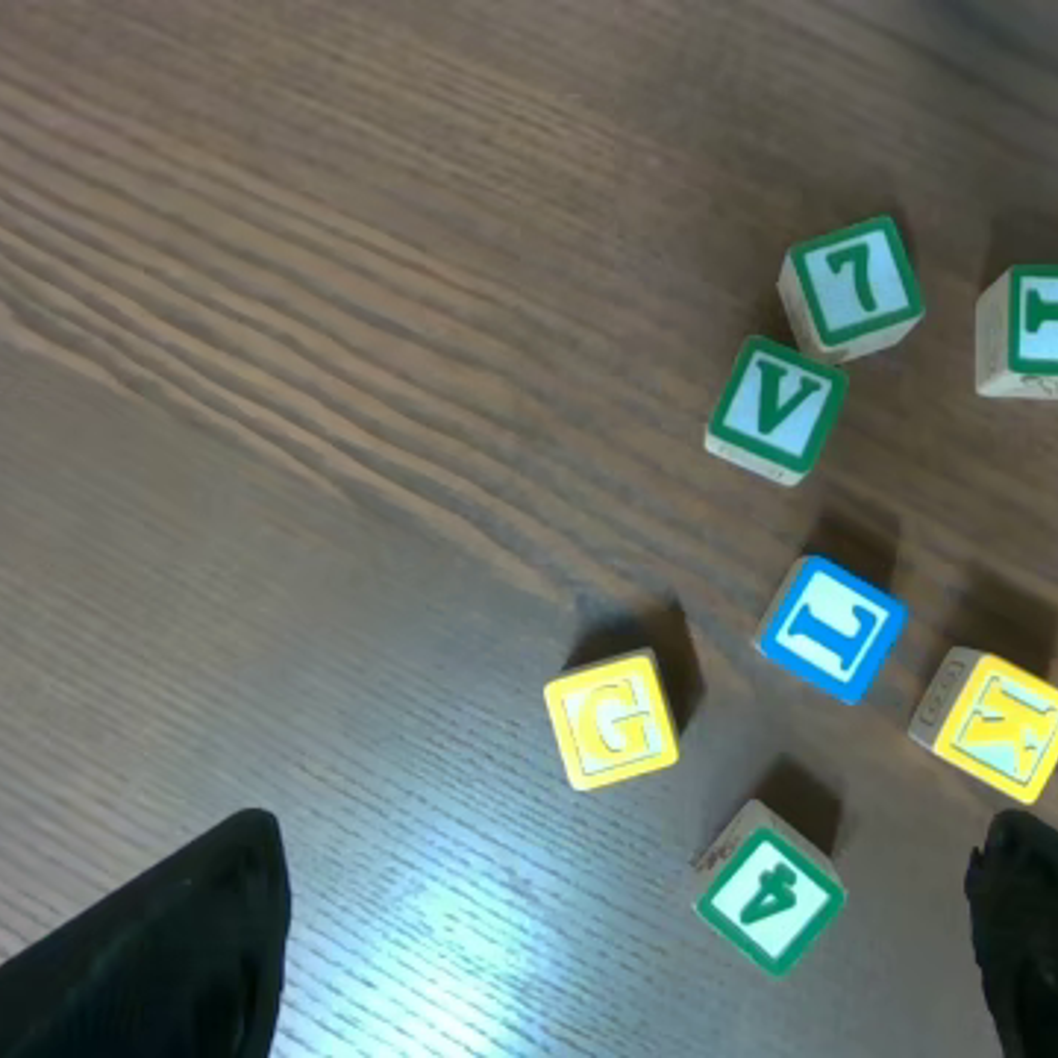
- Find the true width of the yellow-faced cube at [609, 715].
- Approximately 3.1 centimeters
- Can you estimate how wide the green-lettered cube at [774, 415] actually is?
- Approximately 3.0 centimeters
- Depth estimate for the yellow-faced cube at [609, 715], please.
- Approximately 25.5 centimeters
